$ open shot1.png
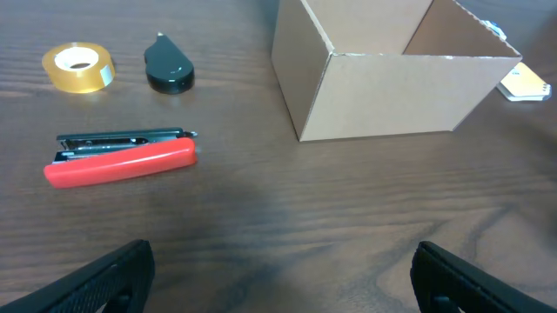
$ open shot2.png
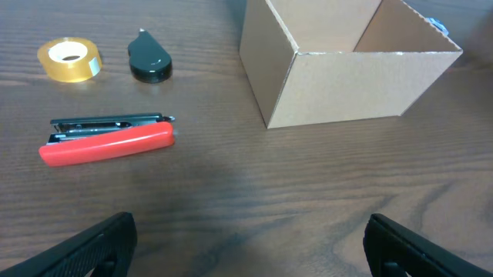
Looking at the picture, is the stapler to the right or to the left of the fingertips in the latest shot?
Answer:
left
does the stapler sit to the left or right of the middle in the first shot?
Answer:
left
